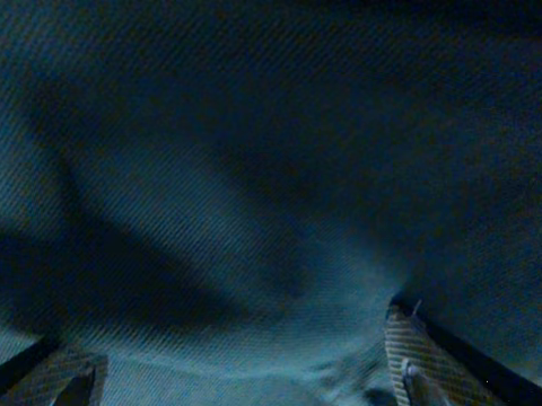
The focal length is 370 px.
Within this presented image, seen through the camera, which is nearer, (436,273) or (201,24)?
(201,24)

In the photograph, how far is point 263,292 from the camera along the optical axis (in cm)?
8.6

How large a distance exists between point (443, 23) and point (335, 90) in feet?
0.072

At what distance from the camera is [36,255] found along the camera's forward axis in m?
0.070

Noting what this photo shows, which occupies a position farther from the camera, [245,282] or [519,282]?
[519,282]

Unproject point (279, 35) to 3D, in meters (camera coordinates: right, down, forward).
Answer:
(0.001, -0.029, 0.063)

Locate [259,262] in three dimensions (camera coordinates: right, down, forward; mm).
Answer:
(-3, 13, 82)

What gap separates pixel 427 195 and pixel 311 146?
3.2 centimetres

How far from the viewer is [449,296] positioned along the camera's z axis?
103mm

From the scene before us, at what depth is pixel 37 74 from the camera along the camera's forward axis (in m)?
0.057

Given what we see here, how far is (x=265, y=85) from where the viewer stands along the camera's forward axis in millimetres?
68

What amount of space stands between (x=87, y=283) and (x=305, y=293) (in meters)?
0.050

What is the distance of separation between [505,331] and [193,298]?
0.093 metres

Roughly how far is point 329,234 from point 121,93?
53mm

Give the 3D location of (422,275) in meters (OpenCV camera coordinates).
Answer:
(0.039, 0.019, 0.099)

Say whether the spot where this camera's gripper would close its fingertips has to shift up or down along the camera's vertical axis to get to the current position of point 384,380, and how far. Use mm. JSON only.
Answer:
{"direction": "down", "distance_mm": 17}

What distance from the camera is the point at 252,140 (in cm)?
7.2

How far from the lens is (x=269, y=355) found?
9.2cm

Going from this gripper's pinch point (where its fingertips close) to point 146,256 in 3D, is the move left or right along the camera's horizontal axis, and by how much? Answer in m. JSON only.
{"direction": "left", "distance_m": 0.019}

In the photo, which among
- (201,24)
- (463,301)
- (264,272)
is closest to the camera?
(201,24)

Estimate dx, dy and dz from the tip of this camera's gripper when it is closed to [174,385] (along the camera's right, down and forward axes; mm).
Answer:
(-19, 15, 2)

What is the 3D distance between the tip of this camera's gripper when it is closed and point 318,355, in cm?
2.1

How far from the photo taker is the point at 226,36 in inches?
2.44

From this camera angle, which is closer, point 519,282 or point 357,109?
point 357,109

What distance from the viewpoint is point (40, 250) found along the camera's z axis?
0.070m

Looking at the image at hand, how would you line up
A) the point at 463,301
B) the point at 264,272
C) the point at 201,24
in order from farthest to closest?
1. the point at 463,301
2. the point at 264,272
3. the point at 201,24
